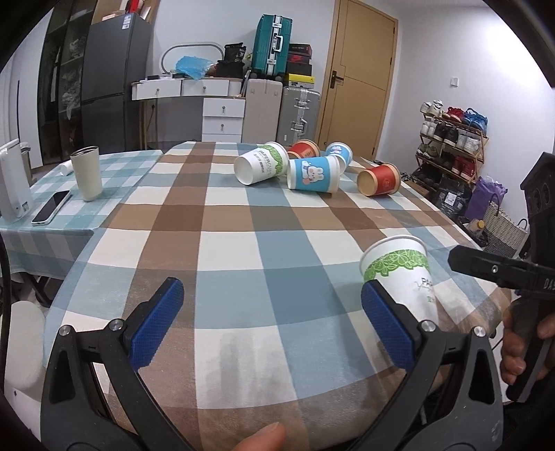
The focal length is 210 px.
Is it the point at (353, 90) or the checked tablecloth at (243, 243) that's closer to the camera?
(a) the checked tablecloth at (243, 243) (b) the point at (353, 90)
(a) the checked tablecloth at (243, 243)
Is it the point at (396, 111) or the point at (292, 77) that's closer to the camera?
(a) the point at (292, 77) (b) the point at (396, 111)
(a) the point at (292, 77)
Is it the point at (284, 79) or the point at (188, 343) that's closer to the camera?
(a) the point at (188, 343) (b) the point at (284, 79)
(a) the point at (188, 343)
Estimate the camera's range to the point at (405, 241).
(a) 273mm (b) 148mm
(b) 148mm
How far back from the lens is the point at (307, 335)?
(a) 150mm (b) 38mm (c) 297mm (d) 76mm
(a) 150mm
